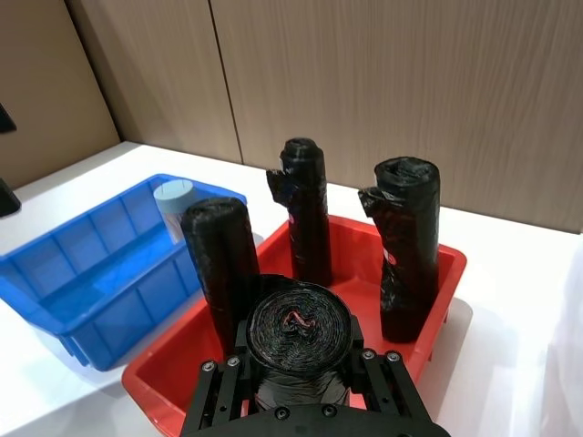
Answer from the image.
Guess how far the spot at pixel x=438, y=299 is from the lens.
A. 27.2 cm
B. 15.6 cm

A

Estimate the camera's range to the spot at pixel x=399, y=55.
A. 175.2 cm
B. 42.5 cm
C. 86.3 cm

B

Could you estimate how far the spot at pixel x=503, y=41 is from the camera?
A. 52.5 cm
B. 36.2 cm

B

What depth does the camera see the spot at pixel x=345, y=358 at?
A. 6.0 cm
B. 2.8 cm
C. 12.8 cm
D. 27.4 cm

C

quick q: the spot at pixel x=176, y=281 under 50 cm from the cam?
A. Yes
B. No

A

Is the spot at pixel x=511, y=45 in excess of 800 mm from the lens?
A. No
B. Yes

A

